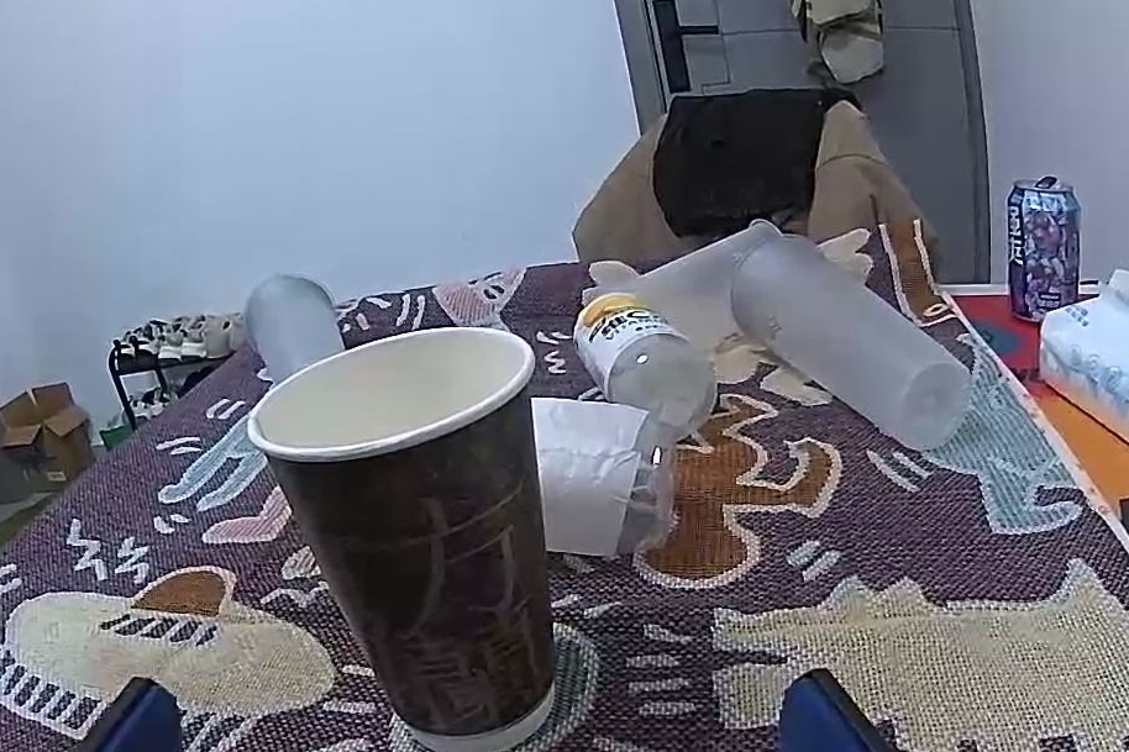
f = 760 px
The span of the dark paper cup along its longest direction is 14.1 cm.
Seen from the camera, the tissue box at (1118, 346) lies at a depth of 32.5 cm.
The span of the dark paper cup from edge to edge is 6.9 cm.
In the comparison between the can and the dark paper cup, the closer to the camera is the dark paper cup.
